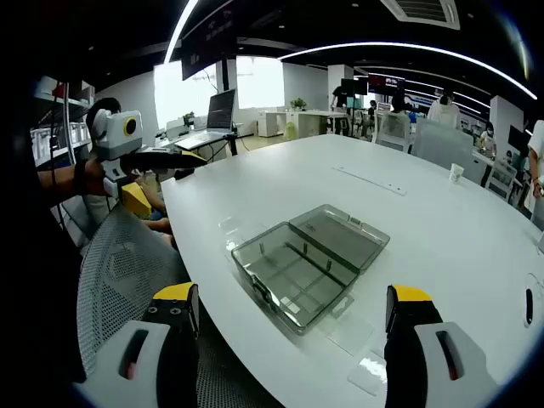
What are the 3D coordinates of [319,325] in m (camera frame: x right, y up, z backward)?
(0.044, -0.160, -0.204)

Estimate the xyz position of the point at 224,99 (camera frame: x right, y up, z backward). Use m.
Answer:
(-0.343, 0.601, -0.820)

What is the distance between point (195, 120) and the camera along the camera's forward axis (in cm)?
236.3

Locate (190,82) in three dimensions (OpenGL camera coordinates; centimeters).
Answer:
(-232.8, 302.6, -310.4)

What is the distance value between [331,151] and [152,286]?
0.890 meters

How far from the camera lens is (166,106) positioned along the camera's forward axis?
118.94 inches

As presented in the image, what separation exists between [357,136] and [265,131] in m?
2.473

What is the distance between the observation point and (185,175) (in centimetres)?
68.1

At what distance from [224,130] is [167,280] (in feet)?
2.765

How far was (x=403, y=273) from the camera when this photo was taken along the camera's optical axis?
256mm

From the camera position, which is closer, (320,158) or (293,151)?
(320,158)

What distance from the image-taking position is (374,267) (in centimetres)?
27.9

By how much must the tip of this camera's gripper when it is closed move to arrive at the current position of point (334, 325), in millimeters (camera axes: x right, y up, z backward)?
(54, -106, -72)

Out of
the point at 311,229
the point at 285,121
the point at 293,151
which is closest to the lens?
the point at 311,229

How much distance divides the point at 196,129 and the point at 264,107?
9.770 feet

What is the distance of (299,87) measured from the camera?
4.910m

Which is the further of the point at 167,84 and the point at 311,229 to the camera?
the point at 167,84

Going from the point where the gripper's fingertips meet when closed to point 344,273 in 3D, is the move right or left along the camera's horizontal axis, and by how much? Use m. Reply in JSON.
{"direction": "right", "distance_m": 0.077}

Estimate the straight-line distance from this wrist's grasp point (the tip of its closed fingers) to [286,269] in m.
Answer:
0.168

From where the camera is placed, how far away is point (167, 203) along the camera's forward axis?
49.5 cm

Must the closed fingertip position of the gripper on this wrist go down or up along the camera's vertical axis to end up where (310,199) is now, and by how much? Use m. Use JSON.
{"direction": "up", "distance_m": 0.077}

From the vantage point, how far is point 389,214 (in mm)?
404

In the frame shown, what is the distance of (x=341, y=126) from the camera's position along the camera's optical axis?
13.100 ft

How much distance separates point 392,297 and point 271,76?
5.848 meters

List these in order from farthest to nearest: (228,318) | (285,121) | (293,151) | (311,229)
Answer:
(285,121), (293,151), (311,229), (228,318)

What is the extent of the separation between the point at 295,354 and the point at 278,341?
0.029 meters
